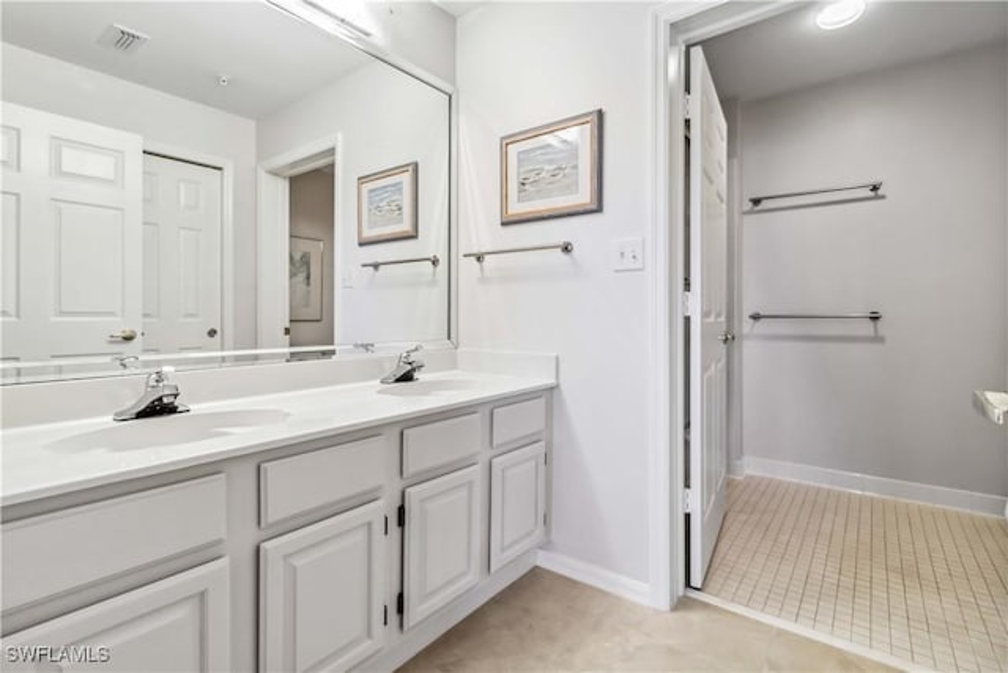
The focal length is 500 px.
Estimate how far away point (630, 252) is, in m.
1.738
